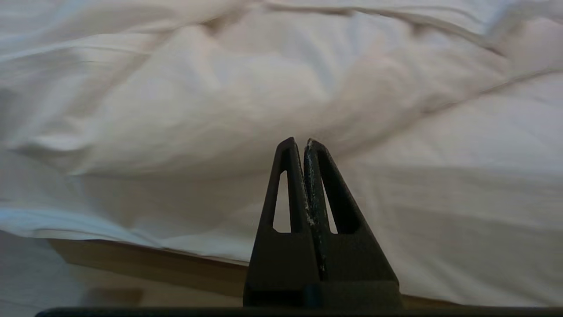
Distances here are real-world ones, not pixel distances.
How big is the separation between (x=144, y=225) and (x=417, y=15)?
53.8cm

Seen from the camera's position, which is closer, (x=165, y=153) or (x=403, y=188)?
(x=165, y=153)

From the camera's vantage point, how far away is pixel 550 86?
451mm

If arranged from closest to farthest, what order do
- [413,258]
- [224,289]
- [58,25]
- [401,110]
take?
[58,25] < [401,110] < [413,258] < [224,289]

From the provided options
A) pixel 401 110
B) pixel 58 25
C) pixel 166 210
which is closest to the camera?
pixel 58 25

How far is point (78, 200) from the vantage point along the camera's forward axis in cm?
53.0

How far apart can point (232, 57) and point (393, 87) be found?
0.613 ft

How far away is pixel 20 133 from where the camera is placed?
0.257 meters

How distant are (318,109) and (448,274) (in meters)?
0.307

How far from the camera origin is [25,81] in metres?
0.255

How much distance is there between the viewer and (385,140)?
0.358 m

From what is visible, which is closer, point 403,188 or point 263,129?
point 263,129

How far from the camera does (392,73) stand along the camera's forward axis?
32.8 centimetres

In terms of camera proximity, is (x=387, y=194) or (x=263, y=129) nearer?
(x=263, y=129)

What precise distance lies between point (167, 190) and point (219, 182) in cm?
10.4

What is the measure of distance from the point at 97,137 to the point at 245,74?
0.156 m

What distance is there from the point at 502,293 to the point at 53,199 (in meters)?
0.775

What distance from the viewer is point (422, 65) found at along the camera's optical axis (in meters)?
0.346

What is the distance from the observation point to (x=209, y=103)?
283mm

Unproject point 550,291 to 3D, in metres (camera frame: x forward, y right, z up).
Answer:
(0.376, 0.351, -0.173)

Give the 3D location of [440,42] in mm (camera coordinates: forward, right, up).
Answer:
(376, 207, 156)

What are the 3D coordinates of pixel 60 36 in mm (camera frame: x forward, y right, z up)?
(268, -211, 117)

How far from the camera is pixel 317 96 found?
11.88 inches
